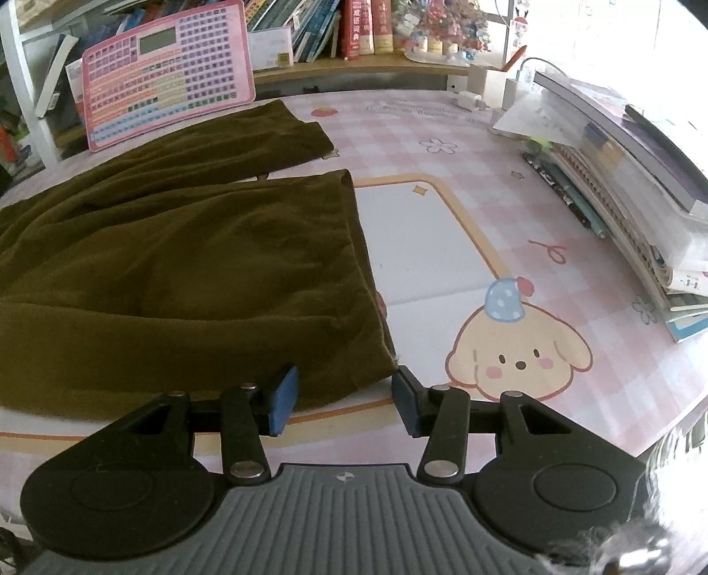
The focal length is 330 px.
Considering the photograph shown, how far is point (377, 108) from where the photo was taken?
417 mm

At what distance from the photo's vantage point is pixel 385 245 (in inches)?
9.12

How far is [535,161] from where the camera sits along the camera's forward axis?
0.32 meters

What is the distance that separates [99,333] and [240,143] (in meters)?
0.23

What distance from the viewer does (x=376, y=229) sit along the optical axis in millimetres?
243

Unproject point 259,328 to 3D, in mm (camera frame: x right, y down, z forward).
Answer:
(-44, 18, 170)

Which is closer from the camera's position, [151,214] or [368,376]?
[368,376]

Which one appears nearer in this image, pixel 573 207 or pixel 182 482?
pixel 182 482

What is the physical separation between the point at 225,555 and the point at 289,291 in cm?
17.0

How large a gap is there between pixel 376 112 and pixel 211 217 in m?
0.30

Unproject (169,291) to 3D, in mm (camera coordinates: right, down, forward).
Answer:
(-115, -2, 200)

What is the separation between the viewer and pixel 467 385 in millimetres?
163

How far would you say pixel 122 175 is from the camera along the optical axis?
269 mm

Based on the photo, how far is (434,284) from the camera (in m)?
0.21

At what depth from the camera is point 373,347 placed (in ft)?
0.54

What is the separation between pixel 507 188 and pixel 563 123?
0.10m

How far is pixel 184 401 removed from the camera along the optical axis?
8.3 cm

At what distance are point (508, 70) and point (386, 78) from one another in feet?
0.83

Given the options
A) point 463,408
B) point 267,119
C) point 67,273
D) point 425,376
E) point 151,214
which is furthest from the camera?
point 267,119

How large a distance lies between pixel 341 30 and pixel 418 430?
0.65m

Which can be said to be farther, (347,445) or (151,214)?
(151,214)

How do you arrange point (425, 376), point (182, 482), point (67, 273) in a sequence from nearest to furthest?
point (182, 482) < point (425, 376) < point (67, 273)

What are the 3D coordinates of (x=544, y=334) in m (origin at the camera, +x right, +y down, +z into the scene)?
(0.128, 0.025, 0.180)
